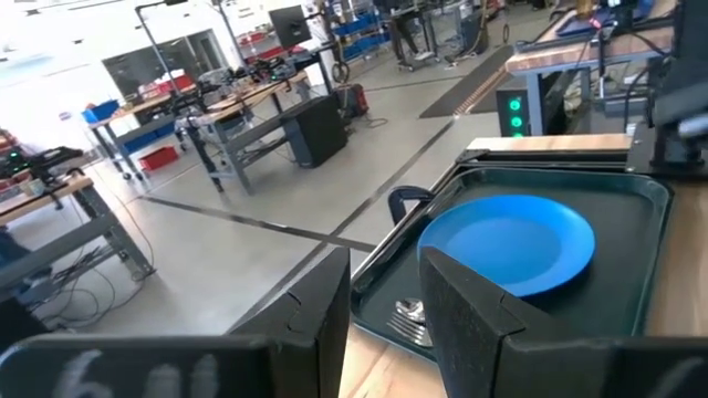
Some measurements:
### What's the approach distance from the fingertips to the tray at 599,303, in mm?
258 mm

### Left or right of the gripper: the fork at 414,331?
right

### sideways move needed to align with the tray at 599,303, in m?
right by 0.28 m

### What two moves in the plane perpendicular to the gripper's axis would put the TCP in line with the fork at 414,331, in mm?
right by 63 mm, then down by 258 mm

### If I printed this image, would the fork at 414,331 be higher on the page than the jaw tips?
no

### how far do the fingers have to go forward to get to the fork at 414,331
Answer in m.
0.28 m

